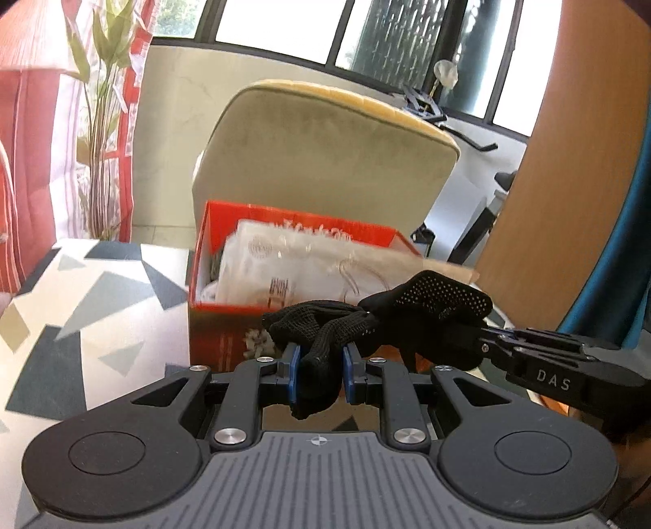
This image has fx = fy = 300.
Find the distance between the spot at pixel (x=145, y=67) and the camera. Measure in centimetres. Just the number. 104.0
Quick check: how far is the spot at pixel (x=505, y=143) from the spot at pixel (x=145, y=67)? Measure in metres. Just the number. 1.794
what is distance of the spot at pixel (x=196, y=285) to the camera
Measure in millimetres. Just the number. 241
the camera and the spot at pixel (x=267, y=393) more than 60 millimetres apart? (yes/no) Yes
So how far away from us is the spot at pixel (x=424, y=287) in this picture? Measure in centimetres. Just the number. 18.5
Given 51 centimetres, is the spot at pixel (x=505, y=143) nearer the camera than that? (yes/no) No
